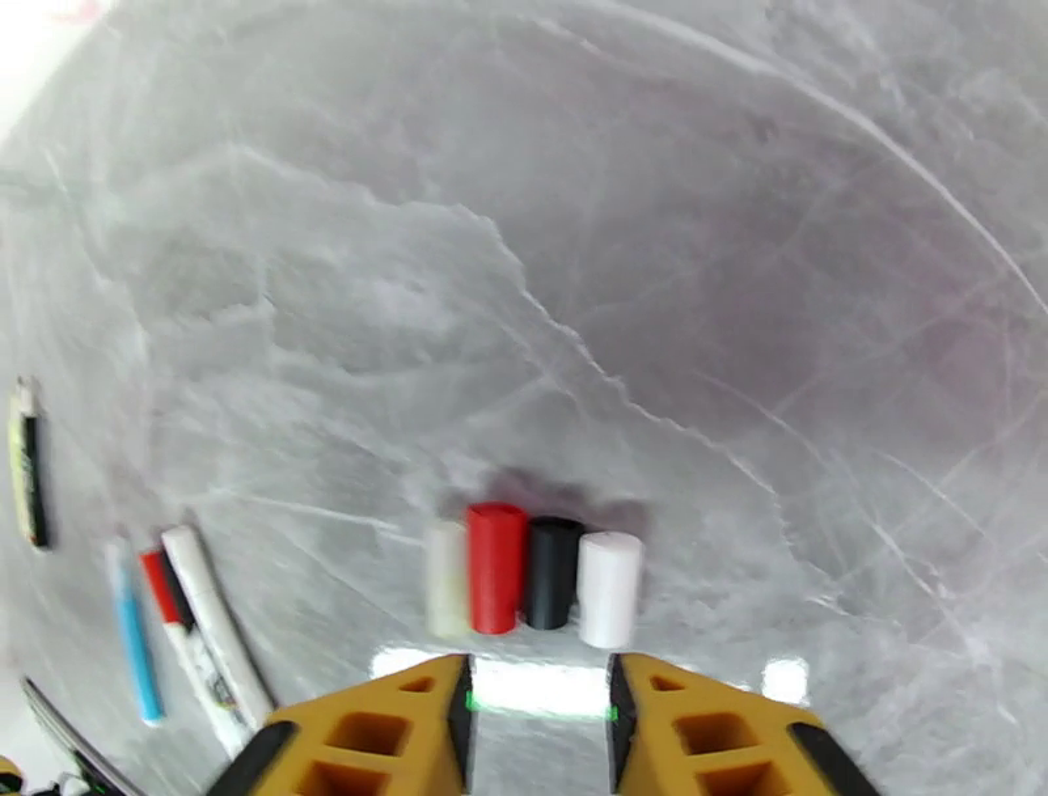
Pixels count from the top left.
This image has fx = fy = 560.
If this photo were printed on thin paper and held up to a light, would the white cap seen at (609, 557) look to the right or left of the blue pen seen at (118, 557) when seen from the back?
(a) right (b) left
(b)
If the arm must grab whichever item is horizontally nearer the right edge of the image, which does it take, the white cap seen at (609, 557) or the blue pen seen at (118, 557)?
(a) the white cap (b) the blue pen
(a)
